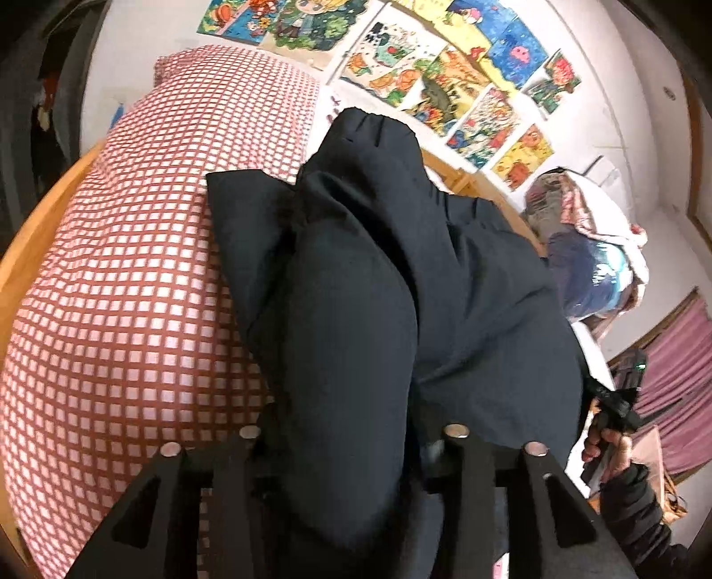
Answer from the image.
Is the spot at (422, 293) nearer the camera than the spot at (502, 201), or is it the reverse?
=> The spot at (422, 293).
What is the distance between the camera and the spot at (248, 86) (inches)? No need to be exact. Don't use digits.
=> Eight inches.
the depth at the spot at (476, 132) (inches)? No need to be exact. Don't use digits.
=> Thirty-seven inches.
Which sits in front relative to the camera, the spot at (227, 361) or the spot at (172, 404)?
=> The spot at (172, 404).
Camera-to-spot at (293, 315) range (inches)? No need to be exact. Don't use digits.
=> Three inches.
